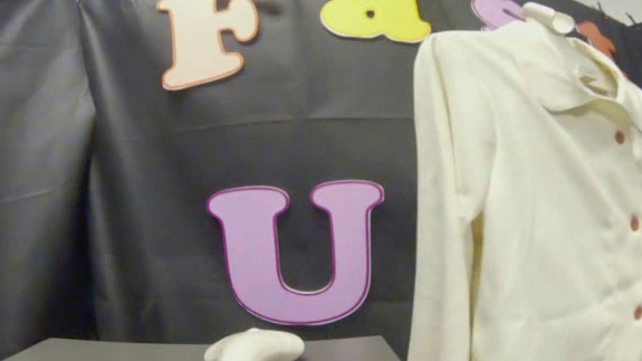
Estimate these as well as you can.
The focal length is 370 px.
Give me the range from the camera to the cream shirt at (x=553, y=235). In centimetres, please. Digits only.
25.1
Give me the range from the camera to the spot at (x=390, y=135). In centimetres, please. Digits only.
68.5
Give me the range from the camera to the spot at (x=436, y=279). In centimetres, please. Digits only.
30.0
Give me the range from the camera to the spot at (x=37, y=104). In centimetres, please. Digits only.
54.5
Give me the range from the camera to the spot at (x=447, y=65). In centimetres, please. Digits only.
30.9
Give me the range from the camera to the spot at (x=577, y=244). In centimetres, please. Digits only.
25.1
